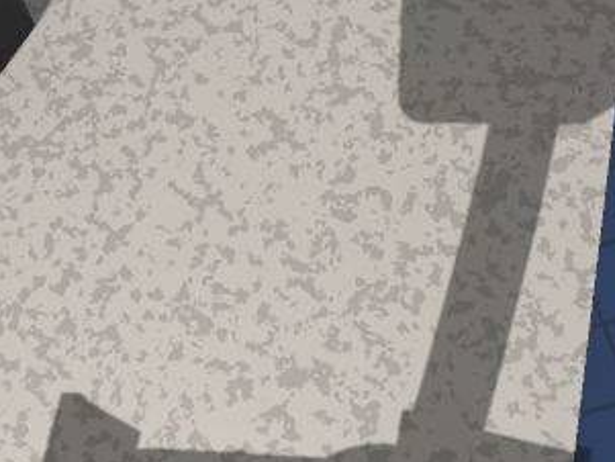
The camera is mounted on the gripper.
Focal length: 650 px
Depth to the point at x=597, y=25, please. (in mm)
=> 158 mm
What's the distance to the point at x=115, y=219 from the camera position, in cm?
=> 15.0 cm
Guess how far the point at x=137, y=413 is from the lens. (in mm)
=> 142 mm
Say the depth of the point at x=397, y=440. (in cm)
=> 14.2 cm
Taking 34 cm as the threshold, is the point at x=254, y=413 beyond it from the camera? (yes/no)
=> no
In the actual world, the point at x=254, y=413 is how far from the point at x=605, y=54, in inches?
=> 4.6 in
